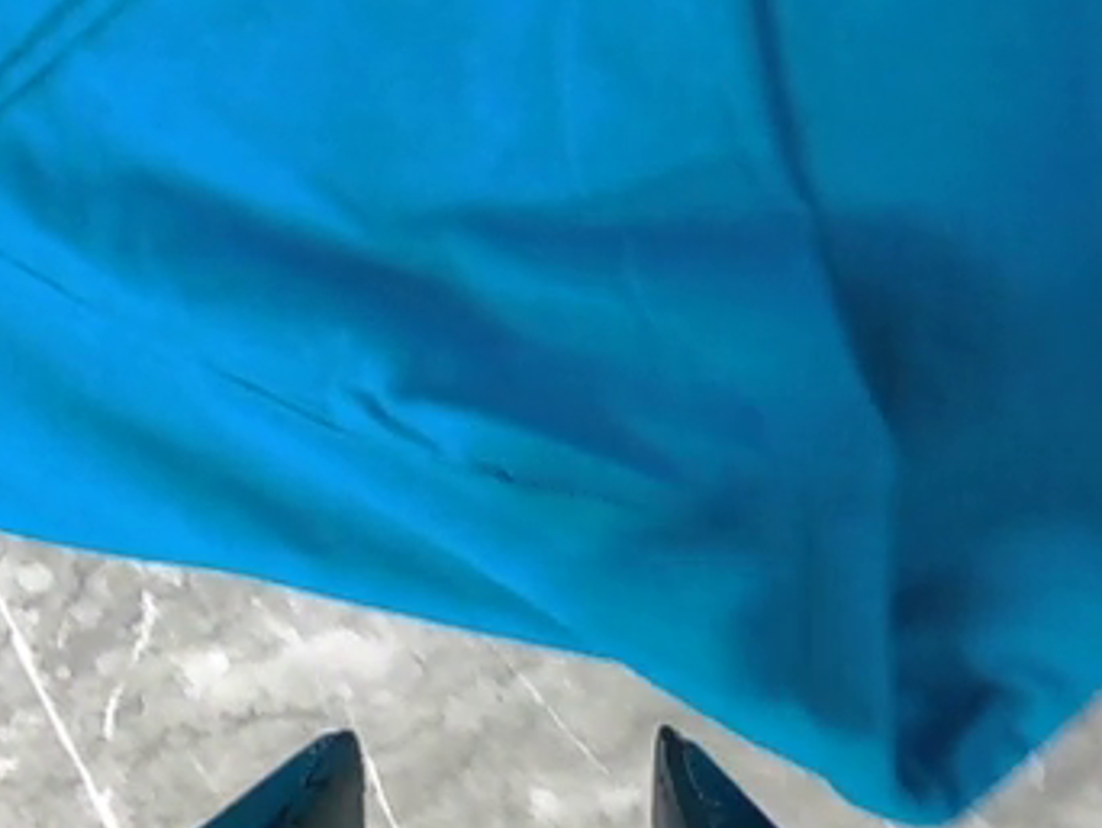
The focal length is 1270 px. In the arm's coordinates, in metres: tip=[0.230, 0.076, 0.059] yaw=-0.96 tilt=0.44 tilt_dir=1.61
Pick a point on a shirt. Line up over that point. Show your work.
Shirt: at (462, 162)
Spot straight below the gripper: (627, 560)
Offset right in the picture ≈ -0.025 m
Offset up in the picture ≈ 0.053 m
Picture right, in the arm's axes = (cos(yaw), sin(yaw)) = (cos(-0.96), sin(-0.96)) = (0.574, -0.819)
Picture up, in the arm's axes = (-sin(yaw), cos(yaw)) = (0.819, 0.574)
Move = offset right · picture right + offset up · picture up = -0.025 · (0.574, -0.819) + 0.053 · (0.819, 0.574) = (0.029, 0.051) m
Goal = tip + move = (0.230, 0.076) + (0.029, 0.051) = (0.259, 0.127) m
Length of the move = √(0.029² + 0.051²) = 0.059 m
Lined up already (within 0.02 m)? 0.059 ≥ 0.02, so no
